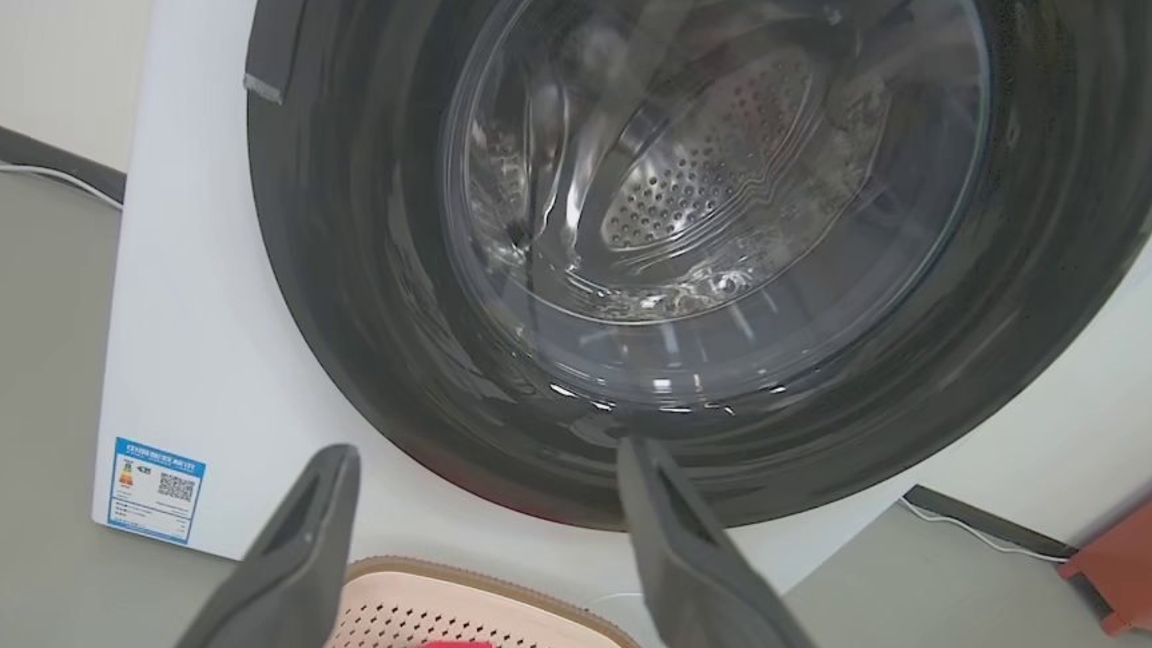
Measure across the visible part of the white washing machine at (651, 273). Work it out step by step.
Physical size ~ 65.9 cm
Opposite edges: (116, 273), (1145, 273)
Size in the image = 1145 - 116 = 1029 px
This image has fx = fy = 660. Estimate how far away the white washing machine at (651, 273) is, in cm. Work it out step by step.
Depth = focal length * physical size / size in the image = 660 * 65.9 / 1029 = 42.3 cm
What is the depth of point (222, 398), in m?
0.463
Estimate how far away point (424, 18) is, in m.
0.332
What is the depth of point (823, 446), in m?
0.520
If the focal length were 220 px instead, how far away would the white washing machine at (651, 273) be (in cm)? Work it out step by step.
Depth = focal length * physical size / size in the image = 220 * 65.9 / 1029 = 14.1 cm
